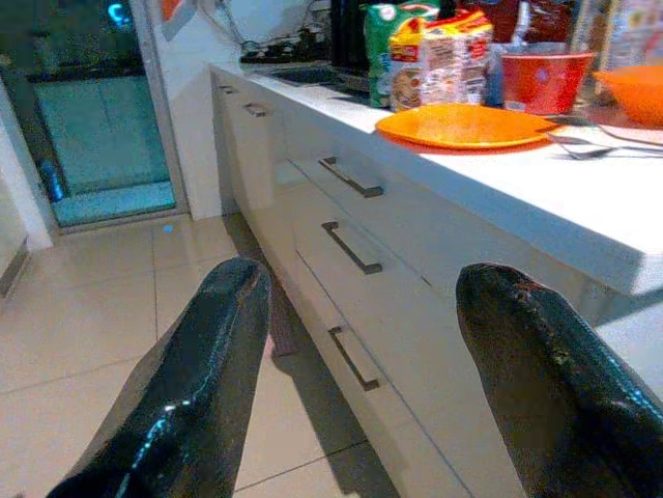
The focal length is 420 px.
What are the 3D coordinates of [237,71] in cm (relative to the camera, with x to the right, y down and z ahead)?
(-30.0, -56.1, 135.3)

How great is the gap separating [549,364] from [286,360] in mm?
1131

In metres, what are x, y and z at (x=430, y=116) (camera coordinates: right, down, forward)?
(0.137, -0.177, 0.578)

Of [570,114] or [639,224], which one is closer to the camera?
[639,224]

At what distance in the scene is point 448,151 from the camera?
447 mm

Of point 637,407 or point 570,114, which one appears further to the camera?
point 570,114

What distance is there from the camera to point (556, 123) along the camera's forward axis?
0.47m

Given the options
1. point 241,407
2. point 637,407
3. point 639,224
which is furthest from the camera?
point 639,224

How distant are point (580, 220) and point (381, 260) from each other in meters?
0.34

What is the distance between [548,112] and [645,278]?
413 mm

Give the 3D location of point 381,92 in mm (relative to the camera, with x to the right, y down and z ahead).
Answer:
(82, -246, 678)

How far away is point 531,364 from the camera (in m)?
0.07

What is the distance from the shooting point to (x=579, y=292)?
29.7 cm

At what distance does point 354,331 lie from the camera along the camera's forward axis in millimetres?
799

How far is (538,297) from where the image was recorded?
76 millimetres

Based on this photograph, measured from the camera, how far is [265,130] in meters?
1.07

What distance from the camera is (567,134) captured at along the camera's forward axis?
448mm

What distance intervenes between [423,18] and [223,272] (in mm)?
687

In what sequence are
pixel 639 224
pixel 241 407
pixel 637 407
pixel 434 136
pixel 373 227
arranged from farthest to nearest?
pixel 373 227, pixel 434 136, pixel 639 224, pixel 241 407, pixel 637 407

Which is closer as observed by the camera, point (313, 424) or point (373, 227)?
point (373, 227)

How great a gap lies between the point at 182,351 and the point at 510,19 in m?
0.72

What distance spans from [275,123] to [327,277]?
0.38 m

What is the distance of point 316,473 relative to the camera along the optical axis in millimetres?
875
